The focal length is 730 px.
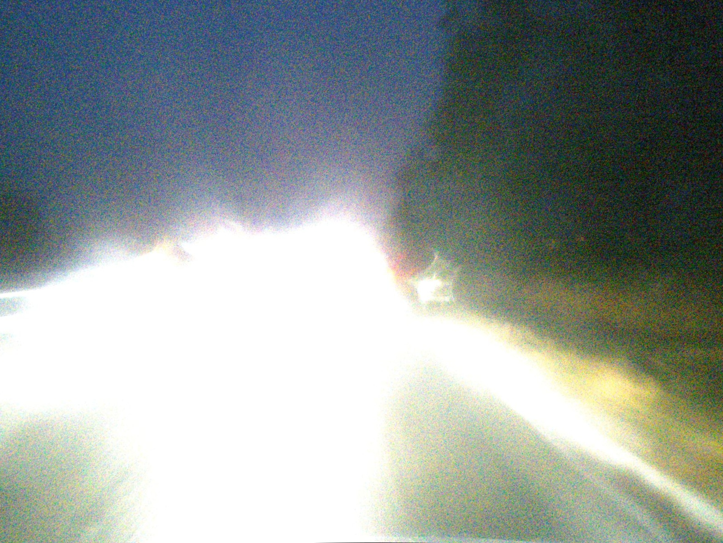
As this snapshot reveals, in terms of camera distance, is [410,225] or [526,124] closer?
[526,124]

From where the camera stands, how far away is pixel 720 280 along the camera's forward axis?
47.5ft

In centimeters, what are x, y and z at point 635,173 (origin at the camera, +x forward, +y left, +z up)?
(2092, -790, 269)

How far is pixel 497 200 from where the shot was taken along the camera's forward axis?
121ft

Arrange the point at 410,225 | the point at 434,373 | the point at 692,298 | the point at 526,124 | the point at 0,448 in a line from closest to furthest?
the point at 0,448 < the point at 434,373 < the point at 692,298 < the point at 526,124 < the point at 410,225

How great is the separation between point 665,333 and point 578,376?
27.6ft

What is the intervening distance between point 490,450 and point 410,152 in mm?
55468

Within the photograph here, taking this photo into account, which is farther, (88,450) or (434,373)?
(434,373)

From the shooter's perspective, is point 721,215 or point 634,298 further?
point 634,298

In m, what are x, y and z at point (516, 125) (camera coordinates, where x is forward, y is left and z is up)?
(37.02, -7.91, 7.08)

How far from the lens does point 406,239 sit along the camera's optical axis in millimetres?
68544

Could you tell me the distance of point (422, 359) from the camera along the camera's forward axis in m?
11.4

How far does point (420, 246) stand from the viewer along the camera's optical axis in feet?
225

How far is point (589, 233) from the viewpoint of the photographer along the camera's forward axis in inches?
1741

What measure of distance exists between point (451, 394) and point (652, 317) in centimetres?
1133

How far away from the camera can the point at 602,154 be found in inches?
848

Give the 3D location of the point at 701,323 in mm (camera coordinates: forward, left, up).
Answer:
(14956, -7024, -1013)

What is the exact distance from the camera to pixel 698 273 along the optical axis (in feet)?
51.4

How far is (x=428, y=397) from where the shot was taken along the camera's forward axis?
805 cm

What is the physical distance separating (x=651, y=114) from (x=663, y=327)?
24.0 ft

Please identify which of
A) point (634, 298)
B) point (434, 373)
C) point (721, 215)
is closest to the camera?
point (434, 373)

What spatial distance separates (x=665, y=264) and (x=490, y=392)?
1058 cm

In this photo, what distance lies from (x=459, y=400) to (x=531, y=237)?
2966 centimetres
